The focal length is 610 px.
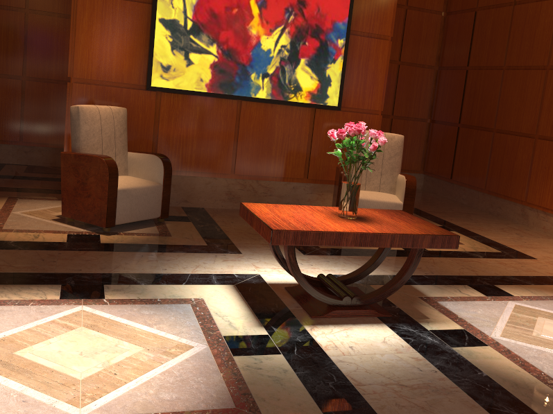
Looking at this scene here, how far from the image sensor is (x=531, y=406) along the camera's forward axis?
2.72 meters

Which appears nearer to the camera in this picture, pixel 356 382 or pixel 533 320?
pixel 356 382

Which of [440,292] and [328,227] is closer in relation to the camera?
[328,227]

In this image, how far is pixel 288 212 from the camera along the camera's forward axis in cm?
375

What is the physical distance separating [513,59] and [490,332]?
196 inches

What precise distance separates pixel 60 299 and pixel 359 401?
1768mm

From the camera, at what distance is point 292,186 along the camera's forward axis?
6.56 m

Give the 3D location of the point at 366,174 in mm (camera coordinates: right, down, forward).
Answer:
(904, -327, 6116)

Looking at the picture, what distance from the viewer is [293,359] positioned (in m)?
2.97

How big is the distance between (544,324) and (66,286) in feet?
9.60

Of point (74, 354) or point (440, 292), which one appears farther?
point (440, 292)

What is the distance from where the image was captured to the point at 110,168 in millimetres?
4849

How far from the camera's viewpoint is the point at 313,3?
20.0 ft

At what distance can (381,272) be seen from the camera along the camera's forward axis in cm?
461

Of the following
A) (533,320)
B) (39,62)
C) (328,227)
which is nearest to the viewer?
(328,227)

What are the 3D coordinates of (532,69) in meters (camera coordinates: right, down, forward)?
(3.06, -1.65, 7.17)

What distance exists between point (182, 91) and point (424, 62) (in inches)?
179

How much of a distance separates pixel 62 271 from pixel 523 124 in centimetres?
564

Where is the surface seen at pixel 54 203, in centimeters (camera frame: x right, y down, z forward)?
(-206, -3, 581)

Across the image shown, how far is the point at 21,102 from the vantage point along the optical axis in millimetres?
7631

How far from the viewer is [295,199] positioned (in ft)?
21.6

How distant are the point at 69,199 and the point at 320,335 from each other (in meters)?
2.74

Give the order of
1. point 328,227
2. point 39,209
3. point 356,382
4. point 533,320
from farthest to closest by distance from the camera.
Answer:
1. point 39,209
2. point 533,320
3. point 328,227
4. point 356,382
